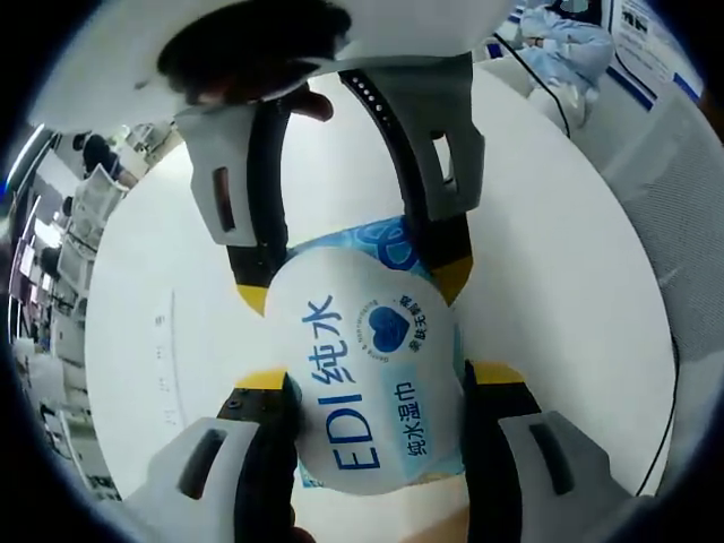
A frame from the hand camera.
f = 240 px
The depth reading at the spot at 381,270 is 94 millimetres.
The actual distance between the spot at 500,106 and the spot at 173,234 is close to 522 millimetres.
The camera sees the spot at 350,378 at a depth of 81 millimetres.
